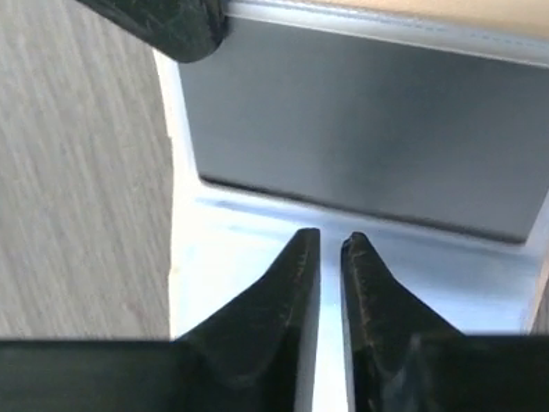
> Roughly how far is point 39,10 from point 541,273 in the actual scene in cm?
14
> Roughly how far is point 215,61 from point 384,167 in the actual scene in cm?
5
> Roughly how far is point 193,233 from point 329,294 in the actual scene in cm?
4
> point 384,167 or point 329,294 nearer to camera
point 384,167
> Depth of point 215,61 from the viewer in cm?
14
